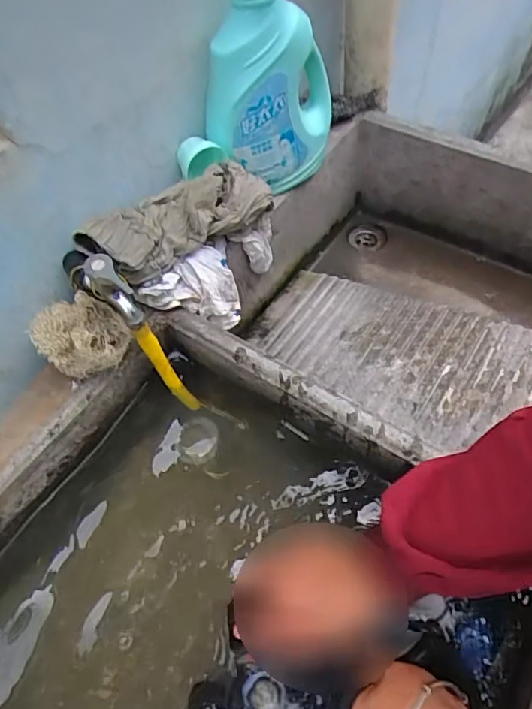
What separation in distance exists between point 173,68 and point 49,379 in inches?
14.72

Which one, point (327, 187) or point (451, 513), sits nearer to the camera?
point (451, 513)

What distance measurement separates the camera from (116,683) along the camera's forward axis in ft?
1.798

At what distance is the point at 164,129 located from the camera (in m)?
0.625

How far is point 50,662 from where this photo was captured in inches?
21.90

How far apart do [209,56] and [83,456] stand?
47.6 cm

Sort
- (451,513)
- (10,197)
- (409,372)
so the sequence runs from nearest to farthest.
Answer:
1. (451,513)
2. (10,197)
3. (409,372)

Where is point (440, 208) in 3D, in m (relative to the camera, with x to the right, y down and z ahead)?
(0.285, -0.239, 0.859)

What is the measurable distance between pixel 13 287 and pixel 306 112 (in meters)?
0.427

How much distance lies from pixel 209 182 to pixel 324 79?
227 mm

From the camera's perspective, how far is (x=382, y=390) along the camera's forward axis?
26.00 inches

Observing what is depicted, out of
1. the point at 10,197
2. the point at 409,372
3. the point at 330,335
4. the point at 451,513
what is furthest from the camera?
the point at 330,335

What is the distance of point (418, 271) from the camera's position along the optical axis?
856mm

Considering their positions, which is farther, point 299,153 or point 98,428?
point 299,153

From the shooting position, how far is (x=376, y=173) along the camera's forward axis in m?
0.868

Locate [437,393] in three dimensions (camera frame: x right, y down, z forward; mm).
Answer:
(208, 48, 638)

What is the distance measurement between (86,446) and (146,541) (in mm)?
140

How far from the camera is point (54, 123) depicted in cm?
51.1

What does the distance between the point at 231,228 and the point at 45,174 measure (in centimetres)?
21.5

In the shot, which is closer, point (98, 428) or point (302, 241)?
point (98, 428)

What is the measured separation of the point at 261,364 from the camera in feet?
1.922

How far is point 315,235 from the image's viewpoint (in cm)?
85.7

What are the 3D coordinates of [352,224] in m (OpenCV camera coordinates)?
(0.157, -0.234, 0.952)
